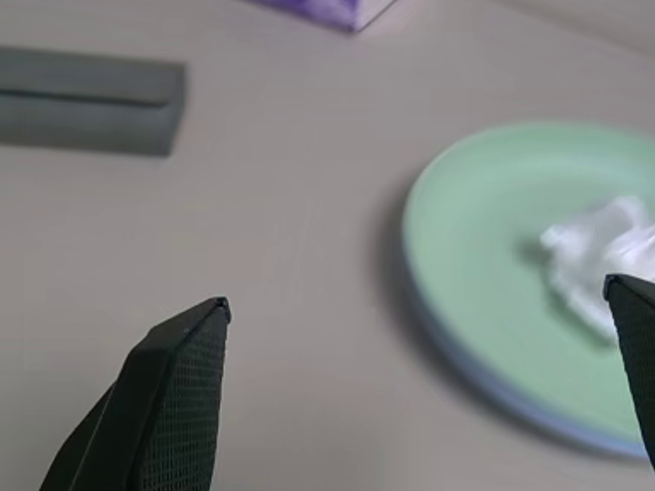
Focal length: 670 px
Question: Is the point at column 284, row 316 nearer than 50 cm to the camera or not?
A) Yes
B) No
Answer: A

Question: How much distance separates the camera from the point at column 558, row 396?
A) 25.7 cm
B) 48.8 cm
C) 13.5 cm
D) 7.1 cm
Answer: A

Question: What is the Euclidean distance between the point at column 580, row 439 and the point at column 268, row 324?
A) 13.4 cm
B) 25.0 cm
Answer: A

